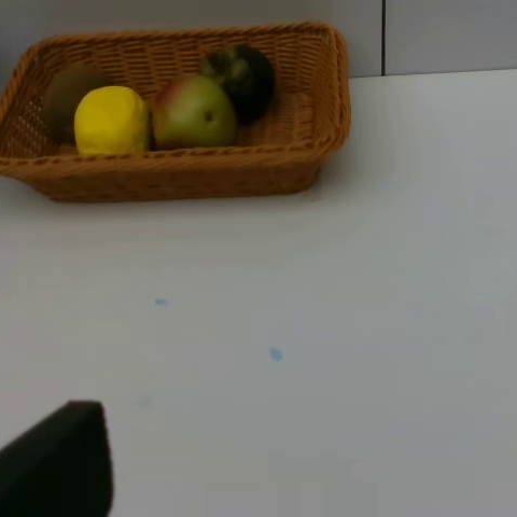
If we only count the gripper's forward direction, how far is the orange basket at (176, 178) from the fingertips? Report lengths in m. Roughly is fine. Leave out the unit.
0.41
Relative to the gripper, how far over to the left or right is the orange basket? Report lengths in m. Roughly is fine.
0.12 left
